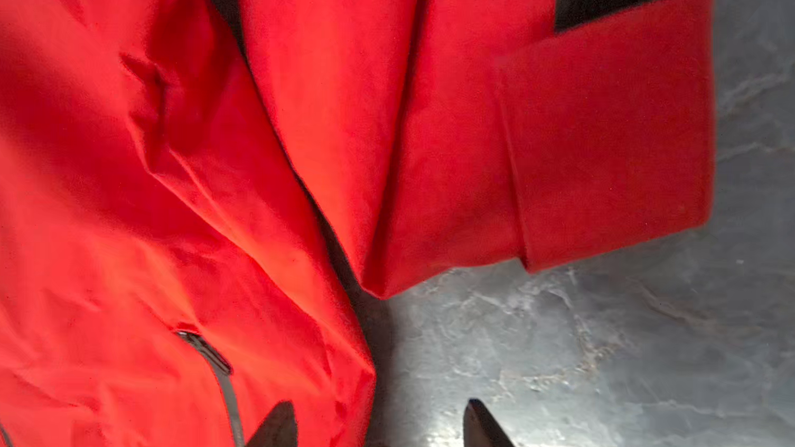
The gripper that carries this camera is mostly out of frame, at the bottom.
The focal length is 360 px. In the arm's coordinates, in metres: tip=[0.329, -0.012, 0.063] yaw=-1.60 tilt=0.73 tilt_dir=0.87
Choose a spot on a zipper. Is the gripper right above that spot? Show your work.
Zipper: pixel (221, 368)
Where the gripper would land: (463, 360)
Gap right in the image ~ -0.126 m
Gap up in the image ~ -0.025 m
Image right, in the arm's axes = (cos(yaw), sin(yaw)) = (cos(-1.60), sin(-1.60)) = (-0.029, -1.000)
Image up, in the arm's axes = (-sin(yaw), cos(yaw)) = (1.000, -0.029)
Move = gap right * image right + gap up * image up = -0.126 * (-0.029, -1.000) + (-0.025) * (1.000, -0.029) = (-0.021, 0.127) m
Target = tip + move = (0.329, -0.012) + (-0.021, 0.127) = (0.308, 0.115) m
Distance to move = sqrt((-0.021)**2 + 0.127**2) = 0.129 m
Lined up (within 0.02 m)? 0.129 >= 0.02, so no
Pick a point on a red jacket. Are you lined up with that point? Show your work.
Red jacket: pixel (98, 212)
Where the gripper would land: (463, 360)
Gap right in the image ~ -0.149 m
Gap up in the image ~ 0.054 m
Image right, in the arm's axes = (cos(yaw), sin(yaw)) = (cos(-1.60), sin(-1.60)) = (-0.029, -1.000)
Image up, in the arm's axes = (-sin(yaw), cos(yaw)) = (1.000, -0.029)
Move = gap right * image right + gap up * image up = -0.149 * (-0.029, -1.000) + 0.054 * (1.000, -0.029) = (0.058, 0.147) m
Target = tip + move = (0.329, -0.012) + (0.058, 0.147) = (0.387, 0.135) m
Distance to move = sqrt(0.058**2 + 0.147**2) = 0.158 m
Lined up (within 0.02 m)? 0.158 >= 0.02, so no
